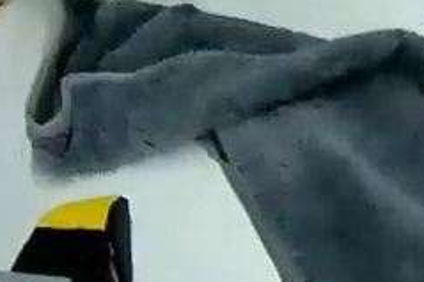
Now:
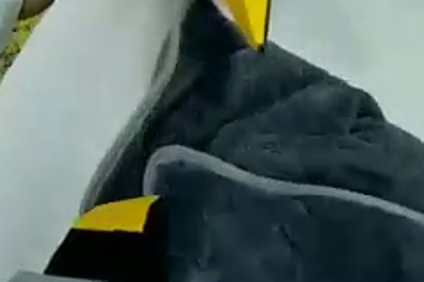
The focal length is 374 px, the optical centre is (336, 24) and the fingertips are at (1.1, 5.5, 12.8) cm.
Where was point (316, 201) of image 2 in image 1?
[167, 68]
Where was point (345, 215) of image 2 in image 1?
[187, 66]
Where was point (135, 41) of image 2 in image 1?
[40, 55]
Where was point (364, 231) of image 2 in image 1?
[202, 71]
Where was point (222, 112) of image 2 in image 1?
[98, 43]
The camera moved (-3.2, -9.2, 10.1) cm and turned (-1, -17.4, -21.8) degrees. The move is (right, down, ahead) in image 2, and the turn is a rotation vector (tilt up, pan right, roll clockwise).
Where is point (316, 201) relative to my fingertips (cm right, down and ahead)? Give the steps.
Match in image 1: (167, 68)
Lens distortion: too large to triangulate
Estimated depth: about 16.3 cm
Right of the camera: about -1.0 cm
Down from the camera: about 8.4 cm
Offset = (right, down, depth) - fingertips = (-1.0, 8.4, 16.3) - (1.1, 5.5, 12.8) = (-2.1, 2.9, 3.5) cm
Between the fingers? no
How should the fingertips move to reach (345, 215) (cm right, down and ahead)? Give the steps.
Match in image 1: (187, 66)
Lens distortion: too large to triangulate
Estimated depth: about 16.2 cm
Right of the camera: about 0.4 cm
Down from the camera: about 9.1 cm
Offset = (right, down, depth) - fingertips = (0.4, 9.1, 16.2) - (1.1, 5.5, 12.8) = (-0.7, 3.6, 3.4) cm
Between the fingers? no
